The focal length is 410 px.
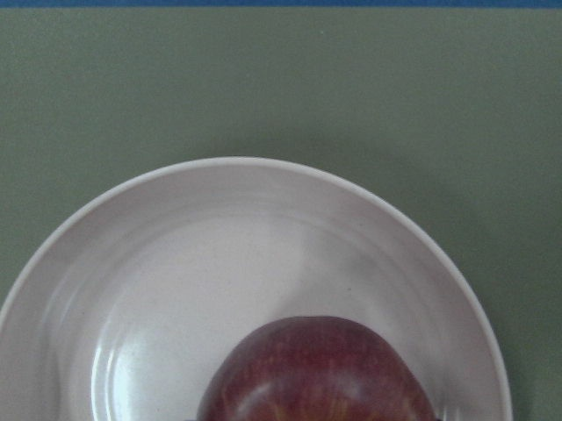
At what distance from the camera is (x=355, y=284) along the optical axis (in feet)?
0.558

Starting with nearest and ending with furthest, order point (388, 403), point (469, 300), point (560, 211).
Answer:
1. point (388, 403)
2. point (469, 300)
3. point (560, 211)

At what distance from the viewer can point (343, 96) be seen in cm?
17.5

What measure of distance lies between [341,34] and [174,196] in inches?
3.87

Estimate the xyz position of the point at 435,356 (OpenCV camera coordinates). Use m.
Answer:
(0.062, 0.058, 0.164)

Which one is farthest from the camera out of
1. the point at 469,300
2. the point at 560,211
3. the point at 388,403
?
the point at 560,211

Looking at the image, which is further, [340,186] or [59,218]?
[59,218]

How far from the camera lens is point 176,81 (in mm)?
180

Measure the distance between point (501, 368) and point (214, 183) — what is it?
12.7cm

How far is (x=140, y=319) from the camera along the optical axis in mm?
177

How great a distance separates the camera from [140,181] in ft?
0.499

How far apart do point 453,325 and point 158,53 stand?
168 millimetres

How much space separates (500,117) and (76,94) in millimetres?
185

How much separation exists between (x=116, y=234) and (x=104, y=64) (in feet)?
0.257

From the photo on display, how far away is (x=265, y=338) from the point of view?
137 mm

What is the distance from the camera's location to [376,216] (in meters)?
0.154

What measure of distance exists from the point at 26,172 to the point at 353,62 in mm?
155

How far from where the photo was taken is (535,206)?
0.171m

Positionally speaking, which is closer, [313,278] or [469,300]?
[469,300]

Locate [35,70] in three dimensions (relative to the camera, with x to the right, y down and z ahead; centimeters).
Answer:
(-11.2, -6.5, 18.5)

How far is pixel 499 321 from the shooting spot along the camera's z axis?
6.79 inches

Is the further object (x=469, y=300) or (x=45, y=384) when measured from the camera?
(x=45, y=384)

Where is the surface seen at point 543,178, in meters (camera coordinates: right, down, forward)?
(0.110, -0.014, 0.170)
